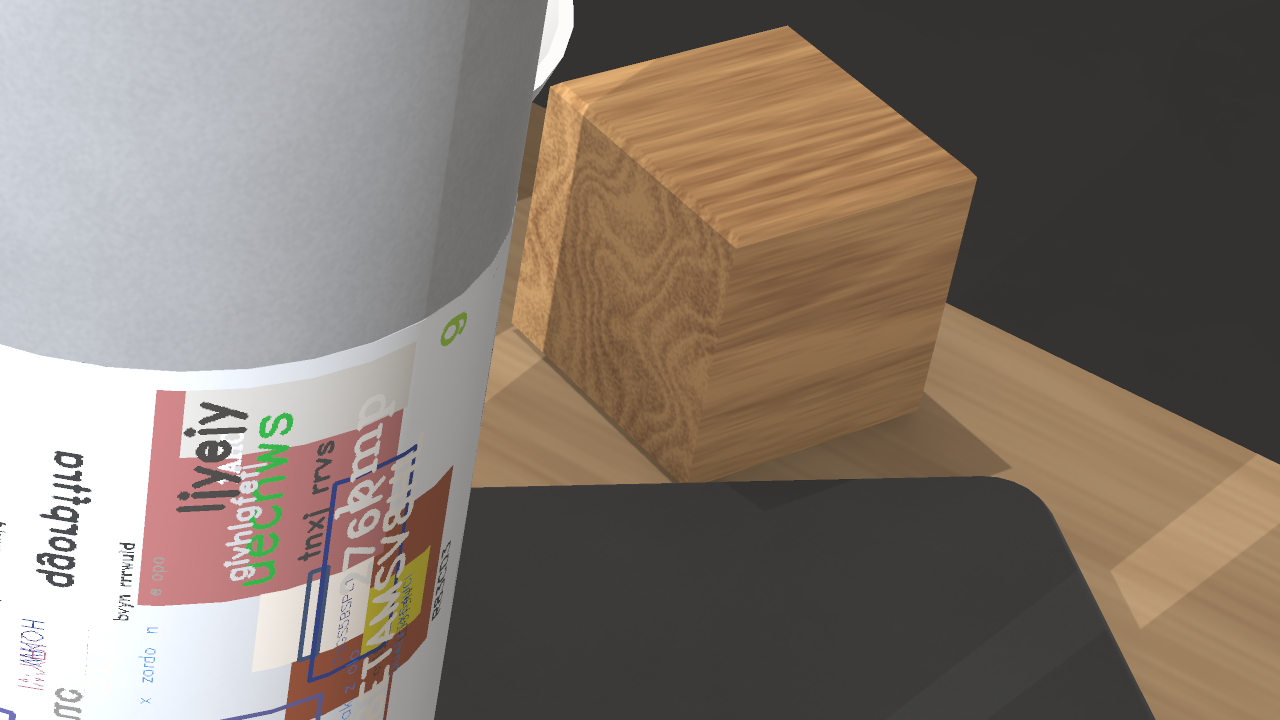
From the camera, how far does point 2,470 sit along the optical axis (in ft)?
1.255

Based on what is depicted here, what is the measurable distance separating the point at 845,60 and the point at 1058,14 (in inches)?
8.34

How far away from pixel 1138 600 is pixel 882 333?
6.8 cm

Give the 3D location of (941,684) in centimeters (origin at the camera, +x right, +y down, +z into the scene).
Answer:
(5.1, 5.5, 58.0)

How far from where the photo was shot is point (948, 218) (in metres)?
0.626

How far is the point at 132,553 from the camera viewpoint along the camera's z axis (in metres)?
0.388

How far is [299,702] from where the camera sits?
1.352 ft

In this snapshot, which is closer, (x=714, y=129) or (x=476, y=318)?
(x=476, y=318)

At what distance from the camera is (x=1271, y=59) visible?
2.698m

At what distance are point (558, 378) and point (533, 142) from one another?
82mm

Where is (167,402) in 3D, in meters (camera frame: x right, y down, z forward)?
(-0.052, 0.005, 0.376)

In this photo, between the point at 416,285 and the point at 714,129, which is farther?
the point at 714,129

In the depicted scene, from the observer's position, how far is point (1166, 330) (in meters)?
2.363

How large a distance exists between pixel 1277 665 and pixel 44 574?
288 mm

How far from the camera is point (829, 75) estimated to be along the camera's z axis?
64.3 centimetres

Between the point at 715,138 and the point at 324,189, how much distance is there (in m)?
0.258

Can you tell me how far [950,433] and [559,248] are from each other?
8.4 cm

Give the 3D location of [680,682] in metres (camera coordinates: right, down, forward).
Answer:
(0.007, 0.054, 0.570)

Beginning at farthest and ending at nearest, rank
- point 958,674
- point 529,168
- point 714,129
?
1. point 529,168
2. point 714,129
3. point 958,674

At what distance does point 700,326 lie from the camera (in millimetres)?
607

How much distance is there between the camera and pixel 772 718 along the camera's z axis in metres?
0.566

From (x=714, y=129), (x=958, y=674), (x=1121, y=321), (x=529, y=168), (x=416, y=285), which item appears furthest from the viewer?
(x=1121, y=321)

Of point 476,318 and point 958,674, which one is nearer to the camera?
point 476,318
